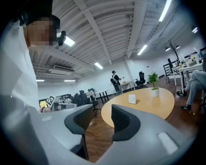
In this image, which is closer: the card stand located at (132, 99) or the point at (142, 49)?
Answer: The card stand located at (132, 99).
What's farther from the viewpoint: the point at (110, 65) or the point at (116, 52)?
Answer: The point at (110, 65).
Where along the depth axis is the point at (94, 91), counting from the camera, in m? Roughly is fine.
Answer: 5.1 metres.
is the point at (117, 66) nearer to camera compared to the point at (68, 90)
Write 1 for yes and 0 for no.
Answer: 1
